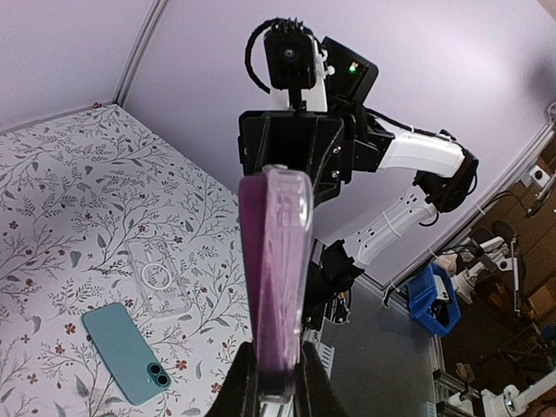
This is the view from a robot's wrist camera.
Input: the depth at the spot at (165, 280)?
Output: around 47.2 centimeters
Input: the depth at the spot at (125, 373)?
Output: around 31.5 centimeters
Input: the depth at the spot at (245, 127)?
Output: around 22.9 centimeters
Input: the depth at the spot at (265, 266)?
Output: around 7.5 centimeters
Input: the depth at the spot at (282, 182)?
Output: around 7.5 centimeters
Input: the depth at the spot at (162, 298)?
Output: around 44.3 centimeters
